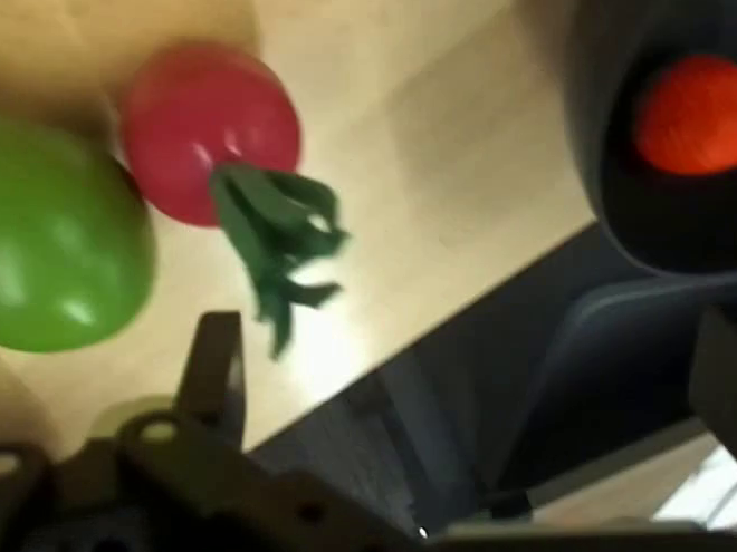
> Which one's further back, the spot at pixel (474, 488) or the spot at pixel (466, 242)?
the spot at pixel (474, 488)
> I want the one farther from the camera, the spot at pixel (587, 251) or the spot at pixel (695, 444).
the spot at pixel (587, 251)
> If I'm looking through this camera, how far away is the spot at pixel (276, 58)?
261 mm
